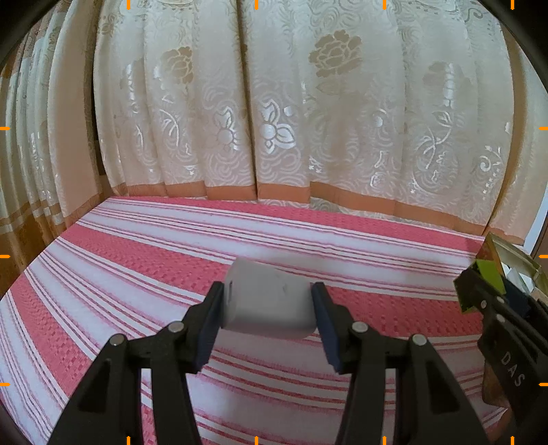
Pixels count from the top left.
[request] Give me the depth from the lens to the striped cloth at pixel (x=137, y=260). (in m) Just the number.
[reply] 0.235
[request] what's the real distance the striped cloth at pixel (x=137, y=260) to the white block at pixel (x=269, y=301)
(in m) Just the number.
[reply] 0.220
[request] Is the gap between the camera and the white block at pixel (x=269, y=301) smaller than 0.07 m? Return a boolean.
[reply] false
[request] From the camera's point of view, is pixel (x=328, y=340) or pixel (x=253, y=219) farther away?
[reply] pixel (x=253, y=219)
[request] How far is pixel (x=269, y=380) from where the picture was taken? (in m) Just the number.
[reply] 0.127
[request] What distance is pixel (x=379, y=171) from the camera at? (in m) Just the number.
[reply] 0.286
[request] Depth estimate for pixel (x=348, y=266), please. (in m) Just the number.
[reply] 0.232
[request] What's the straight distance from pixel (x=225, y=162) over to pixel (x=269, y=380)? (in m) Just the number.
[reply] 0.310
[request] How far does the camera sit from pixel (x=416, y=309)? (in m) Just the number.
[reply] 0.171
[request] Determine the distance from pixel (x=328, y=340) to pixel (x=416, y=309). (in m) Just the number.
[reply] 0.165
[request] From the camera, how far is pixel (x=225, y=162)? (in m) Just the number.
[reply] 0.327
